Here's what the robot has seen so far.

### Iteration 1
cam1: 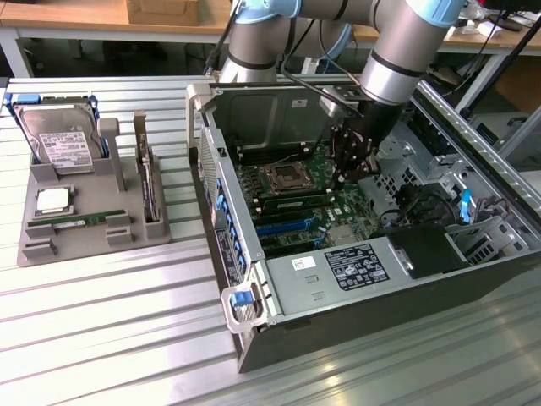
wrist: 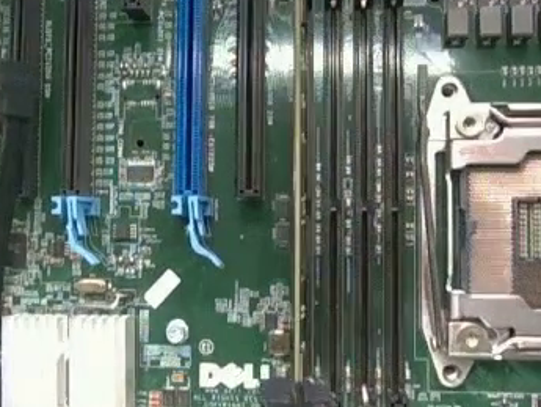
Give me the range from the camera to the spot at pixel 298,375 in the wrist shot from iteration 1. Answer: approx. 8.1 inches

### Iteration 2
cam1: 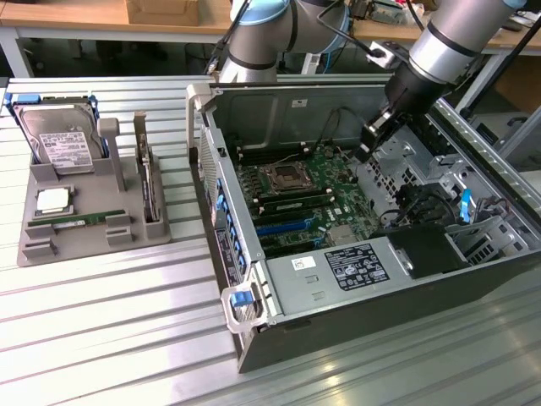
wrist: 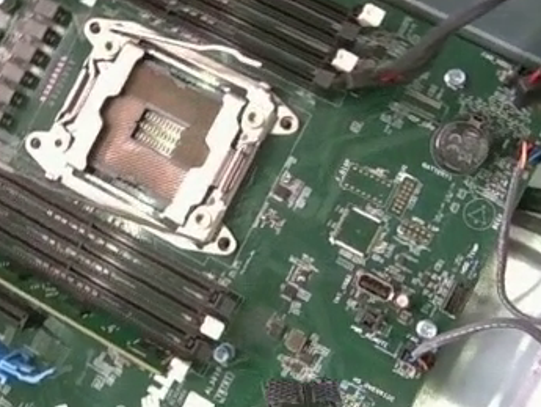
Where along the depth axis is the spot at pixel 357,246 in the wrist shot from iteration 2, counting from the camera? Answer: approx. 9.9 inches
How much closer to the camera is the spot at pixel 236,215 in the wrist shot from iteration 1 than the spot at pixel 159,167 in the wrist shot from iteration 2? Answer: 1.7 inches
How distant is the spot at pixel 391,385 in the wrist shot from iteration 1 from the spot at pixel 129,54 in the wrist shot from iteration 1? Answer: approx. 5.8 inches
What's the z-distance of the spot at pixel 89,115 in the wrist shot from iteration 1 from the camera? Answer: approx. 8.6 inches
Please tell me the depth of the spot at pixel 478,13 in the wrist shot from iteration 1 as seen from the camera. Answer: approx. 8.1 inches
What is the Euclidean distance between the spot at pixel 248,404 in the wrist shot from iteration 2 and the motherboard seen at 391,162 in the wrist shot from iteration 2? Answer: approx. 4.5 inches
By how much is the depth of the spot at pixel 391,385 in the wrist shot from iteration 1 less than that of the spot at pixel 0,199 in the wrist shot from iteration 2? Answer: 2.4 inches
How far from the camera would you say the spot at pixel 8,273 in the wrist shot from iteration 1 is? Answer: approx. 8.7 inches
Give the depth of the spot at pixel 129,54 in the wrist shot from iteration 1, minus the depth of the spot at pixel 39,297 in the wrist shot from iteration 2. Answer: -1.5 inches
